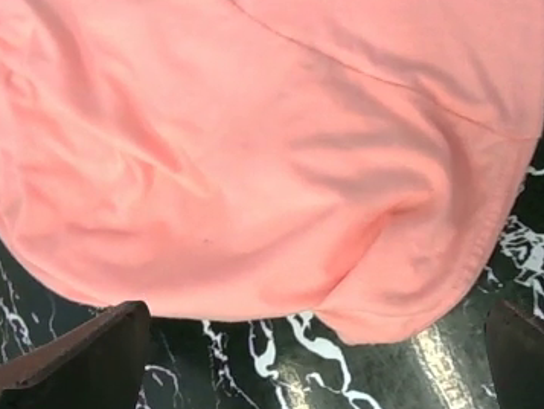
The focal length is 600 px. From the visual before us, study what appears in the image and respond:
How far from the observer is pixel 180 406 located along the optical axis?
0.426 meters

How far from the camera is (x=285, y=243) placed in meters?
0.317

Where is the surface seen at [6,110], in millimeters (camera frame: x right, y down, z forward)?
(-213, -75, 504)

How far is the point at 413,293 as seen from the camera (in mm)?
294

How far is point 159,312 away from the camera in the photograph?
0.361 meters

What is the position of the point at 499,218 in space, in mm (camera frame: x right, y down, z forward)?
(112, 7, 285)

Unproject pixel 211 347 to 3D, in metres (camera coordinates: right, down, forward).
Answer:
(-0.041, 0.097, 0.406)

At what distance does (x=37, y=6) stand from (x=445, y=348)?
1.273ft

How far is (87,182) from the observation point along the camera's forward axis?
1.484 ft

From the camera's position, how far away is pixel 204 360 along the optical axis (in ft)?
1.346

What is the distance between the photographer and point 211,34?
0.389 m

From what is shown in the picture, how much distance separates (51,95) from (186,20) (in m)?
0.112

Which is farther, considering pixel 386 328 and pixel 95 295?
pixel 95 295

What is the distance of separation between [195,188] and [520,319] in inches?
11.39

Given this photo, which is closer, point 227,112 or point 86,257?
point 227,112

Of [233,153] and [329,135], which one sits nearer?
[329,135]

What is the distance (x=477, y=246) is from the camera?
0.289 meters

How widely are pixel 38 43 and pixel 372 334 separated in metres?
0.328

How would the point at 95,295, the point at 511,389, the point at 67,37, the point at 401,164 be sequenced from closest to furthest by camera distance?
the point at 511,389
the point at 401,164
the point at 95,295
the point at 67,37

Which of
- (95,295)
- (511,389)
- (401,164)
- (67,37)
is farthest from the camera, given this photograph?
(67,37)

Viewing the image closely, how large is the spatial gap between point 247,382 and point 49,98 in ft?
0.785

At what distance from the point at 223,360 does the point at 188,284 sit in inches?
3.18

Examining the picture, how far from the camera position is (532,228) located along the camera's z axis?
28.7cm
